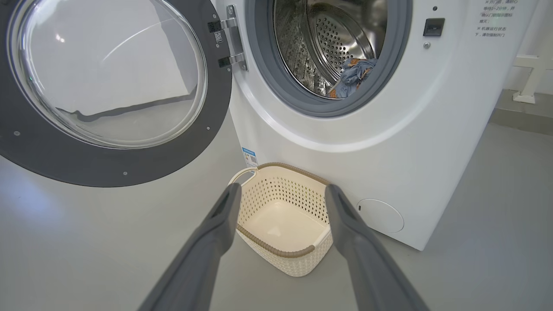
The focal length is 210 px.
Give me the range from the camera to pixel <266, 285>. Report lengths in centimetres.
About 46.3 cm
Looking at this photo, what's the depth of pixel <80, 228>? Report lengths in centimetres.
About 67.9 cm
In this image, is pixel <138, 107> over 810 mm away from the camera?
No
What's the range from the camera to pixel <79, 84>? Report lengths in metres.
About 0.339 m
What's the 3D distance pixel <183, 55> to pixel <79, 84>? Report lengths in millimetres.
About 184 mm
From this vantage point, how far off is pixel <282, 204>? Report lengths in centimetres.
About 64.5 cm
